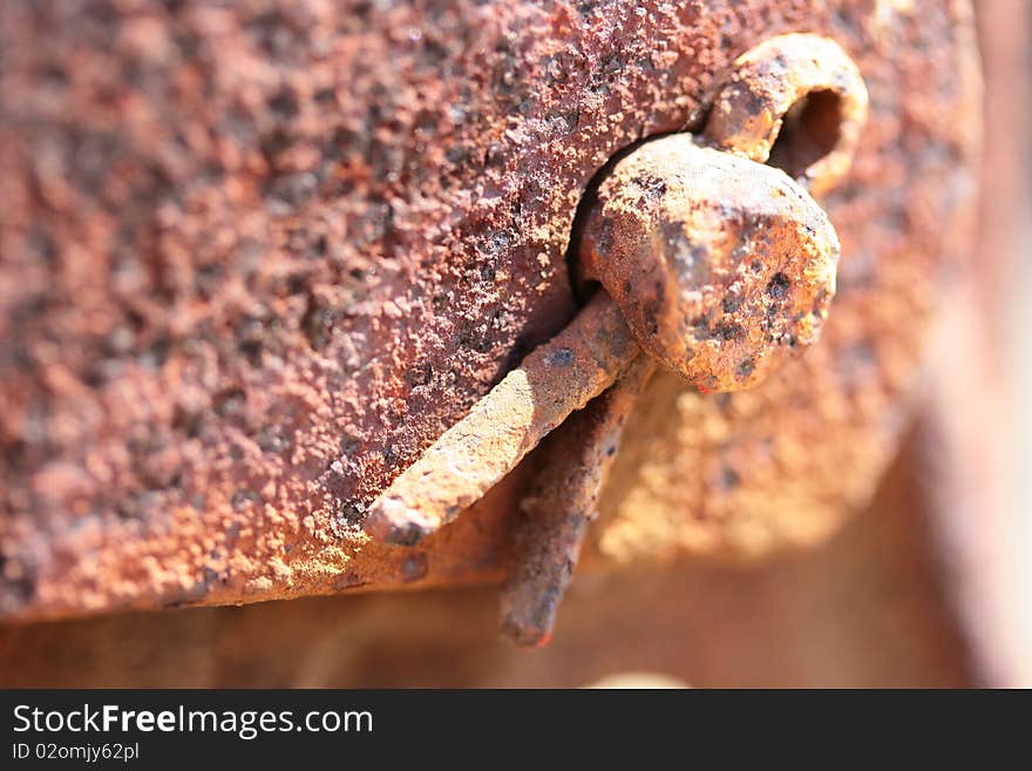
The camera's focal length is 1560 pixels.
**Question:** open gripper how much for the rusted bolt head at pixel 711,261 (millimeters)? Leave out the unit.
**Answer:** 14

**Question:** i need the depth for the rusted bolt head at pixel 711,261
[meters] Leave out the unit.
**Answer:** 0.080

